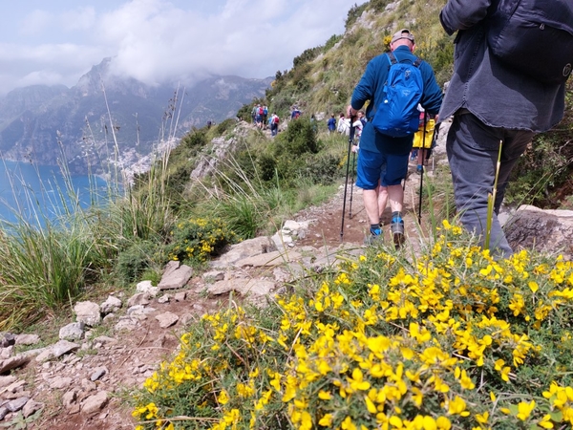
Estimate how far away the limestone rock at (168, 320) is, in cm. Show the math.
Edges: (159, 324), (178, 316)
Actual size ≈ 15.6 cm
Apparent size = sqrt((178 - 159)^2 + (324 - 316)^2) = 21 px
Focal length ≈ 340 px
Depth = focal length * actual size / apparent size = 340 * 15.6 / 21 = 252.6 cm
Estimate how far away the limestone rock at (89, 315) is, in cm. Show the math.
Edges: (74, 312), (100, 312)
Actual size ≈ 22.0 cm
Apparent size = 100 - 74 = 26 px
Depth = focal length * actual size / apparent size = 340 * 22.0 / 26 = 287.7 cm
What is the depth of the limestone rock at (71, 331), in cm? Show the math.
Edges: (58, 331), (84, 331)
Actual size ≈ 18.8 cm
Apparent size = 84 - 58 = 26 px
Depth = focal length * actual size / apparent size = 340 * 18.8 / 26 = 245.8 cm
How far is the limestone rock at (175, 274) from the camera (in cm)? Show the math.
Edges: (178, 261), (163, 290)
Actual size ≈ 30.2 cm
Apparent size = sqrt((178 - 163)^2 + (290 - 261)^2) = 33 px
Depth = focal length * actual size / apparent size = 340 * 30.2 / 33 = 311.2 cm
